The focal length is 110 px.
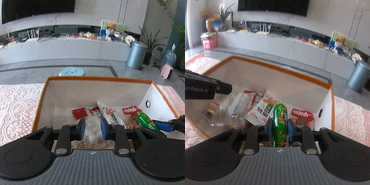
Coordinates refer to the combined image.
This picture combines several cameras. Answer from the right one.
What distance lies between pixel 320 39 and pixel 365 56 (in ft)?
2.746

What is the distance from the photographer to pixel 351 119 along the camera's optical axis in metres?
0.308

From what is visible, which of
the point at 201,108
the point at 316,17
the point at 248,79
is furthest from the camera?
the point at 316,17

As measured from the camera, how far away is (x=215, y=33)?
162.8 centimetres

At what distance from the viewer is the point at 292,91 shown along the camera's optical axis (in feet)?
0.935

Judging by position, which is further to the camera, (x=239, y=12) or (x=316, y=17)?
(x=239, y=12)

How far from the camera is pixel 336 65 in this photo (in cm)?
134.2

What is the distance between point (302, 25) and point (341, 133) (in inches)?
64.51

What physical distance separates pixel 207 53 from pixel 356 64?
2450mm

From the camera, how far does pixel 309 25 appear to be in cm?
135.4

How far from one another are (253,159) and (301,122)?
0.799 feet

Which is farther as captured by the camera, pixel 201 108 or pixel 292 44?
pixel 292 44

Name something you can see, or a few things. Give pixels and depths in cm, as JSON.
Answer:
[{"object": "green sausage", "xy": [280, 121], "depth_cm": 13.2}]

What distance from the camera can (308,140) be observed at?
70 mm

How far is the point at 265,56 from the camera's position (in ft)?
5.092

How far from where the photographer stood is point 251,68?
29.0 cm

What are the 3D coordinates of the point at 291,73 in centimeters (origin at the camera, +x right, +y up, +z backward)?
(3.3, 4.6, -25.5)

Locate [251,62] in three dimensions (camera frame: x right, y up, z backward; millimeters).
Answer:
(-72, 83, -279)
